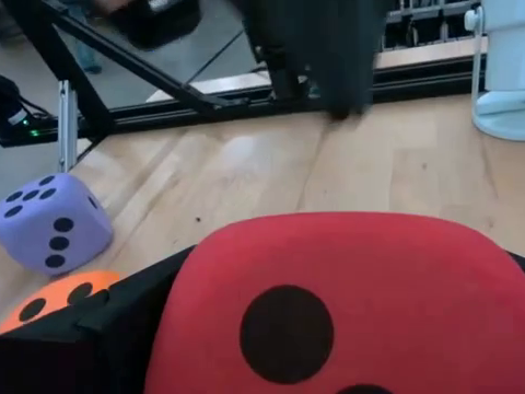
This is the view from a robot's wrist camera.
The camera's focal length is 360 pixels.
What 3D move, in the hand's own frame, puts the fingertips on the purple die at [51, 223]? Left: 0.256m, down: 0.084m, forward: 0.213m
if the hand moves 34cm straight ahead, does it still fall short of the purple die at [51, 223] Nope
